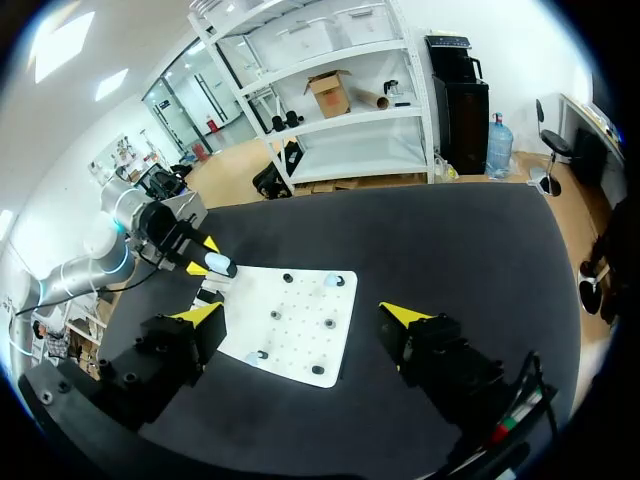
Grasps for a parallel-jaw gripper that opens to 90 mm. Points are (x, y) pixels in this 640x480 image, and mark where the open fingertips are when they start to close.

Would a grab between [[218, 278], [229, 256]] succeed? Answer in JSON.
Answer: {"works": true}

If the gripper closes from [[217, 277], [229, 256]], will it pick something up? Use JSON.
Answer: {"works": true}

